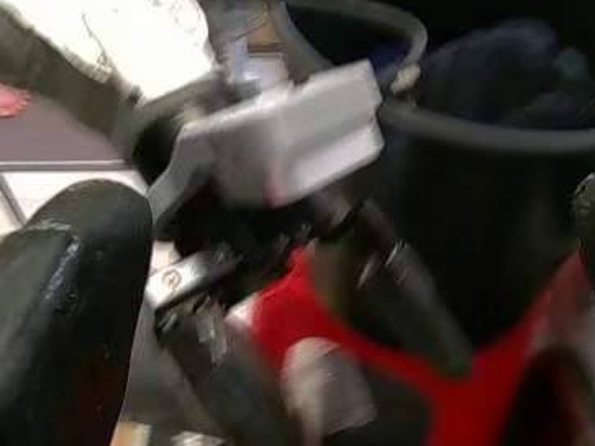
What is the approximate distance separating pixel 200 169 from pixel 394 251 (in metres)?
0.11

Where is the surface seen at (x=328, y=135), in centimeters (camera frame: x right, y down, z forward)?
(0.9, -2.5, 18.5)

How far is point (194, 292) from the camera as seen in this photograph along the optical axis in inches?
8.49

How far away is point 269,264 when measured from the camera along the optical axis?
229 mm

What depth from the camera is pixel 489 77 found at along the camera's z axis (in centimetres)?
44.9

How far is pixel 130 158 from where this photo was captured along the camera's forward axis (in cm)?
23.7

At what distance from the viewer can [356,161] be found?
0.643 ft

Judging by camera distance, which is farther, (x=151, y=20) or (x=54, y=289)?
(x=151, y=20)

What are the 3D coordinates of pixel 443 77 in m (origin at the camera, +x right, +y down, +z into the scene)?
(0.102, -0.101, 0.448)

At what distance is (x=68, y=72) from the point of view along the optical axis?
0.24m

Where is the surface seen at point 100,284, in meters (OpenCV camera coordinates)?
(-0.022, 0.007, 0.077)

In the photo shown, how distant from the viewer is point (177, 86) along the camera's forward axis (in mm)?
227

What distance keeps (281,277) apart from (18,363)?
0.599 ft

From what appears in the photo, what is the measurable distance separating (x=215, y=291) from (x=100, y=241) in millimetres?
143

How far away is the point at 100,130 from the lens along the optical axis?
0.25 meters

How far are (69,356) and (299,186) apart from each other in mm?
121

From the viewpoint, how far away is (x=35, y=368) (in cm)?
6.3

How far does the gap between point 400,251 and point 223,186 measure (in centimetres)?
10.9

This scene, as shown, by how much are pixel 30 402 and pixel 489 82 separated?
1.425 ft
